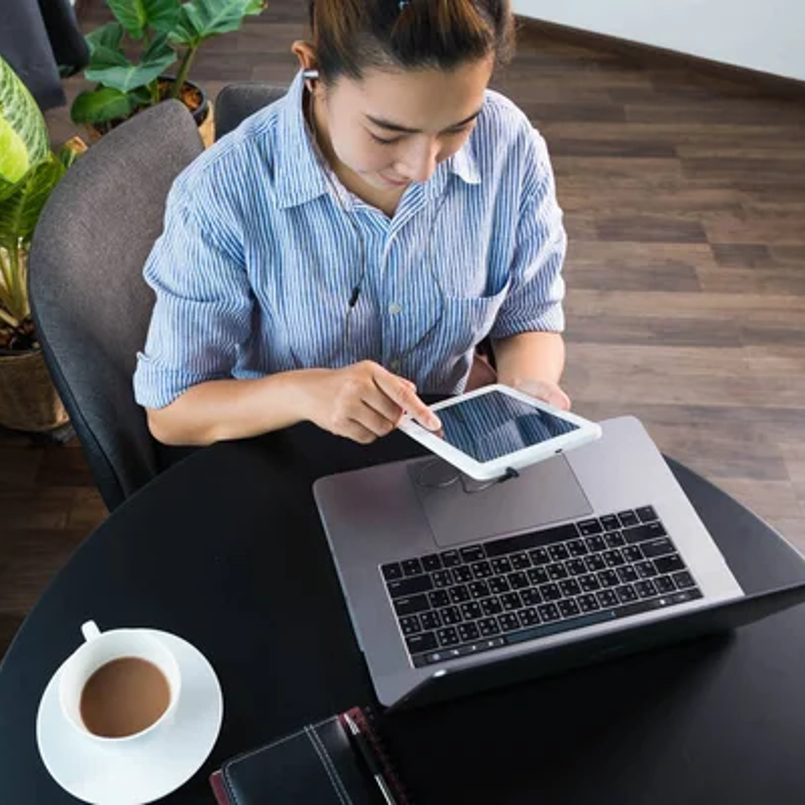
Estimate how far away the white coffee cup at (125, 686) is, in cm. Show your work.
Endpoints: (121, 629), (121, 739)
Actual size: about 9.5 cm
Apparent size = 739 - 629 = 110 px
Focal length: about 890 px
Distance from the camera = focal length * actual size / apparent size = 890 * 9.5 / 110 = 76.9 cm
